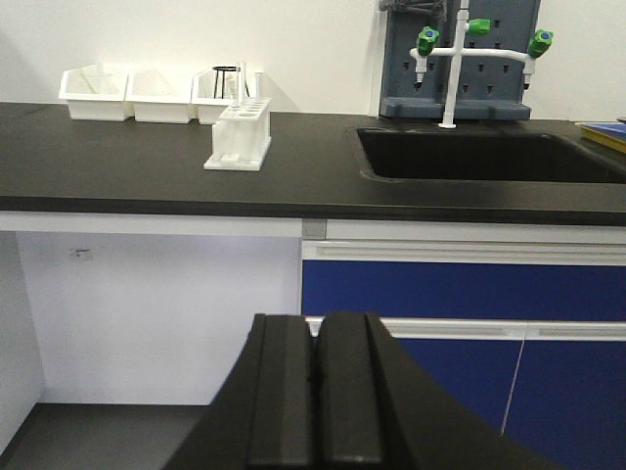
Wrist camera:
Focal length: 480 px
- Camera-to-spot at pixel (335, 178) range?
- 84.5 cm
- Camera distance of the spot at pixel (391, 175)?
- 126.0 cm
- Work out how far the spot at pixel (135, 358) is from the camera's viewpoint.
- 125.3 cm
- What's the z-distance of the spot at pixel (36, 122) from the camera?
- 117.6 cm
- Where along the depth axis is the spot at pixel (319, 308), counting from the camera?
- 81.5 cm
- how far apart the spot at pixel (391, 175) and the spot at pixel (138, 347)
- 78.3 cm
- How long would a straight line from the spot at pixel (36, 122) to the spot at pixel (153, 140) be?
- 35.4 cm
